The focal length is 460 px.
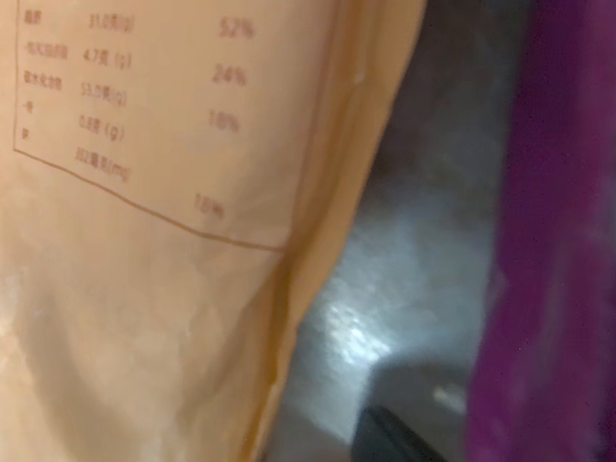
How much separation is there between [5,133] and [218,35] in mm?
60

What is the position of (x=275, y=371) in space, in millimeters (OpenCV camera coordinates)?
(-6, 22, 83)

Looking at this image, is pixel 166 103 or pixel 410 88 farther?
pixel 410 88

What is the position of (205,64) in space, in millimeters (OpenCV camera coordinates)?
(-15, -23, 65)

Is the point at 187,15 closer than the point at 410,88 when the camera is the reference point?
Yes

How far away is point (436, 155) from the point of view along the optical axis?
0.093 meters

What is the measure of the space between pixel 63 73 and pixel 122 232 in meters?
0.032

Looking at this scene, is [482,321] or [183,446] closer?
[183,446]

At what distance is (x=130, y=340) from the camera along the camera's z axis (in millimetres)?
78

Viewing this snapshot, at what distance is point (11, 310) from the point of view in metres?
0.091

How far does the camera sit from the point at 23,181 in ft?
0.286

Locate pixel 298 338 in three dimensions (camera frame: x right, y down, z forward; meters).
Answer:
(-0.004, 0.023, 0.114)

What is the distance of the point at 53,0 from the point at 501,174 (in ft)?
0.278

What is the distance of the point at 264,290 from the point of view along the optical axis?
0.073 m

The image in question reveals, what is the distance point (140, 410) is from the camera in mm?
80

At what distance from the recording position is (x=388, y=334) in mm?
107

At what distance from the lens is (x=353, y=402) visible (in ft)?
0.379

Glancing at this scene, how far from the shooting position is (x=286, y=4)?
0.198 ft

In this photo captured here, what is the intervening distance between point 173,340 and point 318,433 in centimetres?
5.8

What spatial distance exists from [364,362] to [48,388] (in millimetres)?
67

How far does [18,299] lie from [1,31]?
0.184 ft
